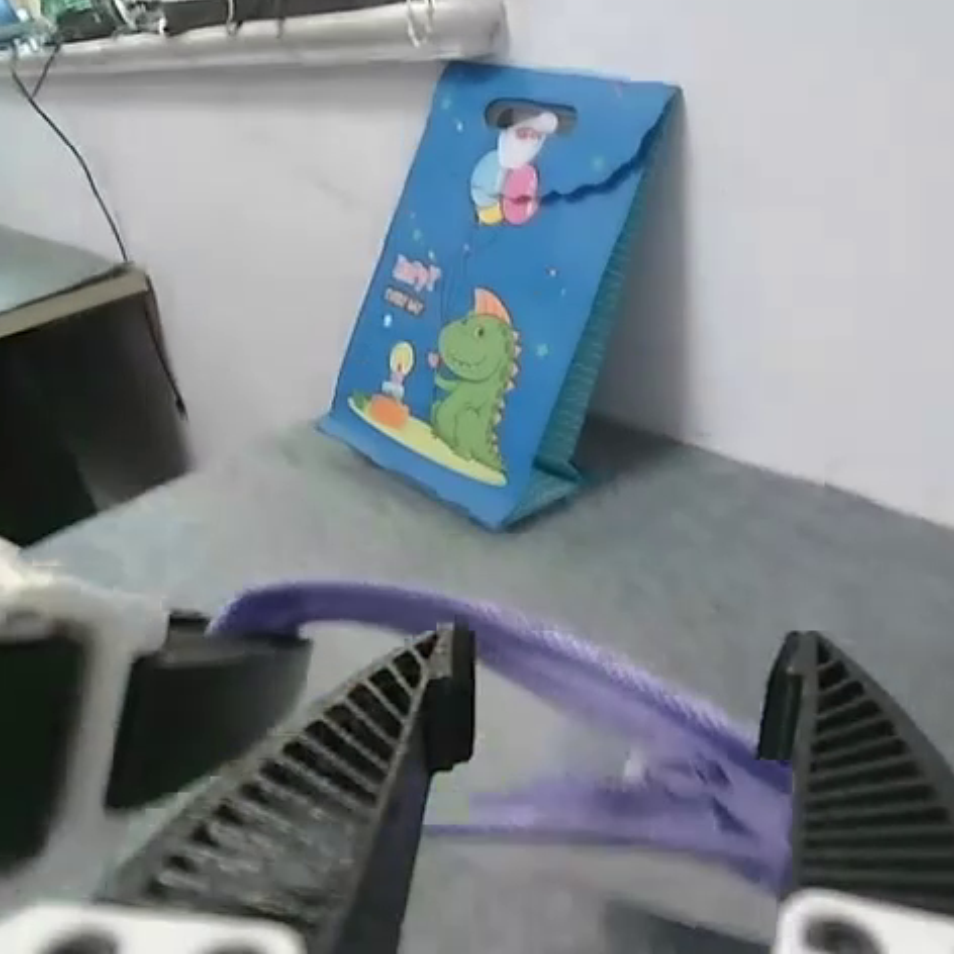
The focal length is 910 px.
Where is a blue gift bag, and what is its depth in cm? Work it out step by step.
Pixel: (496, 288)
Edge pixels: (436, 497), (553, 72)
Apparent size = sqrt((553 - 436)**2 + (497 - 72)**2) = 441 px
Physical size ~ 27.0 cm
Distance from the camera = focal length * physical size / apparent size = 910 * 27.0 / 441 = 55.7 cm
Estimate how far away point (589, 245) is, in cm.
51.9
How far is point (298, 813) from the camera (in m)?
0.091
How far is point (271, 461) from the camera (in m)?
0.642
